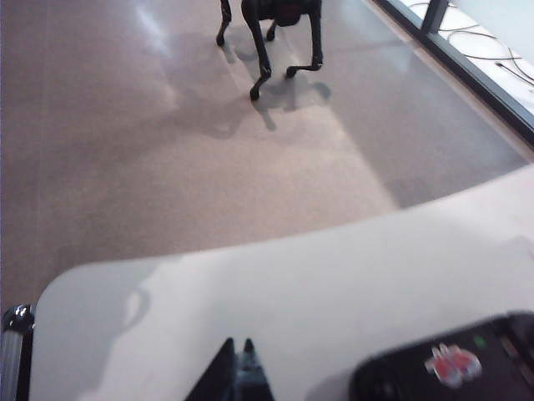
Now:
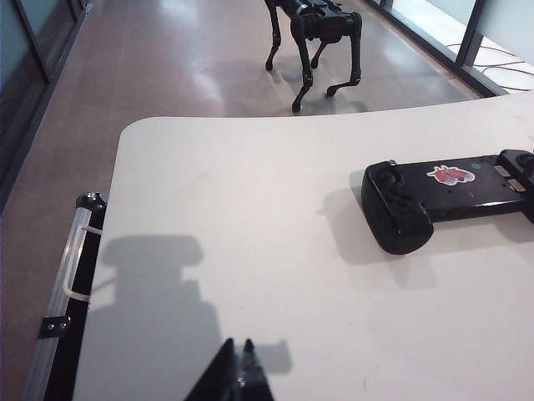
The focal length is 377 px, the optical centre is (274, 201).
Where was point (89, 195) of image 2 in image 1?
[17, 310]
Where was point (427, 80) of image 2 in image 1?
[392, 52]
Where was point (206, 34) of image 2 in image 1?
[145, 0]
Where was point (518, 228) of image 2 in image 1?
out of view
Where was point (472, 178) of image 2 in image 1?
[478, 368]
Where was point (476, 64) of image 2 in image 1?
[440, 29]
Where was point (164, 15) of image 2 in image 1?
out of view
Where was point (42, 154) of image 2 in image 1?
out of view
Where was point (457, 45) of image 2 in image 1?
[420, 6]
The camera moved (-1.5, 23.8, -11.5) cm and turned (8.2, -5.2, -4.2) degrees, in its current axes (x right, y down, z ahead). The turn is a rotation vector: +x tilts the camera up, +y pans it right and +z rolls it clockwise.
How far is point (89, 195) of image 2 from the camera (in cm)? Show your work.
Match in image 1: (17, 310)
Lens distortion: small
Without the rotation = (17, 310) rotated by (-8.2, 5.2, 4.2) degrees = (45, 345)
Parallax in y = 345 − 195 = 150 px
Pixels from centre = 345 − 201 = 144 px
Depth = (focal length × move down − pixels from centre × move ahead) / parallax = (377 × 23.8 − 144 × (-11.5)) / 150 = (8972.6 − (-1656)) / 150 = 10628.6 / 150 = 70.9 cm
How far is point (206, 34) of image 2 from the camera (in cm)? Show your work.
Match in image 1: (145, 0)
Lens distortion: small
Without the rotation = (145, 0) rotated by (-8.2, 5.2, 4.2) degrees = (201, 62)
Parallax in y = 62 − 34 = 28 px
Pixels from centre = 62 − 201 = -139 px
Depth = (focal length × move down − pixels from centre × move ahead) / parallax = (377 × 23.8 − (-139) × (-11.5)) / 28 = (8972.6 − 1598.5) / 28 = 7374.1 / 28 = 263.4 cm
